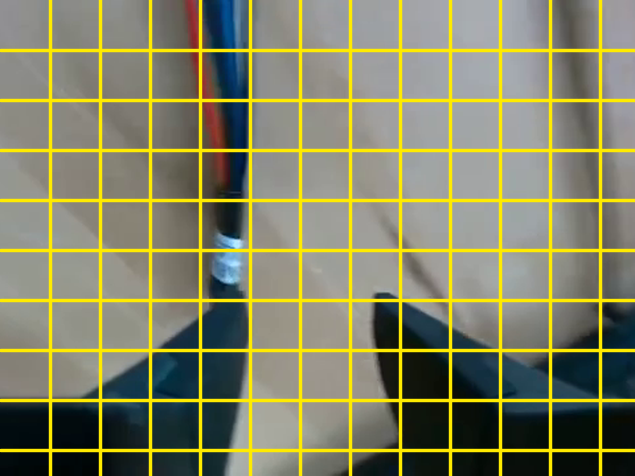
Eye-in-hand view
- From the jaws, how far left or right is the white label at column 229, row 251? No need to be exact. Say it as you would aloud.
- Left one inch
